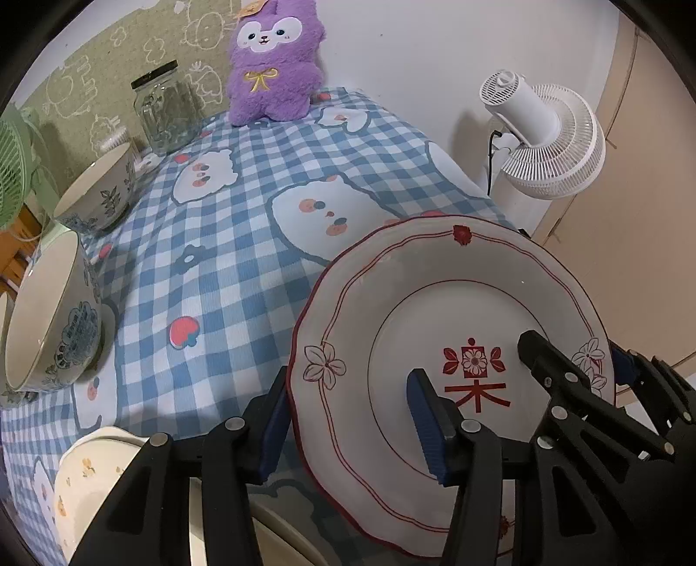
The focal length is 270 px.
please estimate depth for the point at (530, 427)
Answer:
10.9cm.
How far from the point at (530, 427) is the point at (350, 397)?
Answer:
That's roughly 10.0cm.
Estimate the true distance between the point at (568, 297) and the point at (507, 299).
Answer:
Roughly 4.1cm in a straight line.
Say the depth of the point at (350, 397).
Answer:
Roughly 11.0cm from the viewpoint.
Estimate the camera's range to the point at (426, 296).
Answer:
Approximately 14.7cm.
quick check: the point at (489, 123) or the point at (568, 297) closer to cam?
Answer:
The point at (568, 297), it seems.
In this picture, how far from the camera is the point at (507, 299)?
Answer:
Roughly 14.3cm from the viewpoint.
